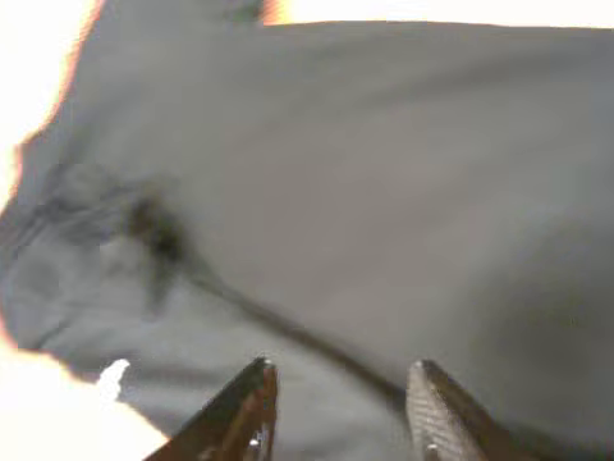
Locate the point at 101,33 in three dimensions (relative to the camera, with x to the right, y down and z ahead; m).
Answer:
(-0.164, -0.158, 0.345)

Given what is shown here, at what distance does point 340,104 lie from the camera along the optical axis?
0.24 metres

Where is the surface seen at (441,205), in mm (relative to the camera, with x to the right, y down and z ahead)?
(70, -13, 209)

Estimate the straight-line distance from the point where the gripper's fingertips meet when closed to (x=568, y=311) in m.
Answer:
0.14

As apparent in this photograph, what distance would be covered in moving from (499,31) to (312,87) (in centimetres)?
10.5

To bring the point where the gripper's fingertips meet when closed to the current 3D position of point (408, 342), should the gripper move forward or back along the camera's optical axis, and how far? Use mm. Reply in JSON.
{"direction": "forward", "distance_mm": 125}

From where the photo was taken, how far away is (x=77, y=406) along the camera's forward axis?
0.37 meters

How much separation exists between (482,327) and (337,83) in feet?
0.51

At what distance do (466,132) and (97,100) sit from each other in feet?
0.96

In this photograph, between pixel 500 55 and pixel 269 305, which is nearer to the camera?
pixel 500 55

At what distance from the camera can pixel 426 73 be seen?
8.32 inches

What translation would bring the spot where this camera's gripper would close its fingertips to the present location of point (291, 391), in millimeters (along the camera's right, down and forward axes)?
(-17, 65, 165)

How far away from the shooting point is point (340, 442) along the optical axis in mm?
242

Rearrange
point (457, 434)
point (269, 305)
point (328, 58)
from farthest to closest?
point (269, 305), point (328, 58), point (457, 434)

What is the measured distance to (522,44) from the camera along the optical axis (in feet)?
0.61

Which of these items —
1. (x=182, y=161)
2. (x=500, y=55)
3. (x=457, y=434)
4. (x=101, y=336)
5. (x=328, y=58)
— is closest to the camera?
(x=457, y=434)

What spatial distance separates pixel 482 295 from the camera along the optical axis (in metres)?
0.20

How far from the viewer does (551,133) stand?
182mm

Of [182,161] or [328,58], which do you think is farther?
[182,161]

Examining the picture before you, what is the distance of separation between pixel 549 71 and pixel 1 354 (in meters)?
0.52

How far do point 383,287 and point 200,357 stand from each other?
14.8cm

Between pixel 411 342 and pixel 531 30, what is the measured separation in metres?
0.17

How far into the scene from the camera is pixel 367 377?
9.16 inches

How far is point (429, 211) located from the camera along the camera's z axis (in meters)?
0.21

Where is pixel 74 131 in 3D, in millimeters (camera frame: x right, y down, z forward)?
(-195, -84, 365)

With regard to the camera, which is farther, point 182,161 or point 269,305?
point 182,161

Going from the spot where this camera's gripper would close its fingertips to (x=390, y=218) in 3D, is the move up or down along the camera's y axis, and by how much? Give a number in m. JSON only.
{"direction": "up", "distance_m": 0.041}
